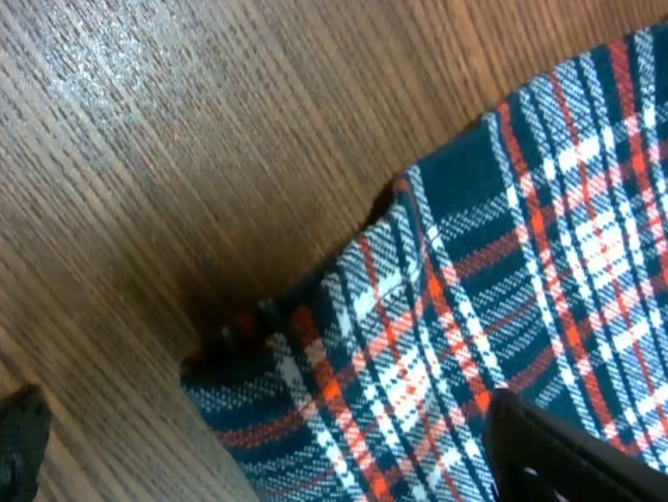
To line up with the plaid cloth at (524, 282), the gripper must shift right.
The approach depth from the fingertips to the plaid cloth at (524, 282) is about 4 centimetres.
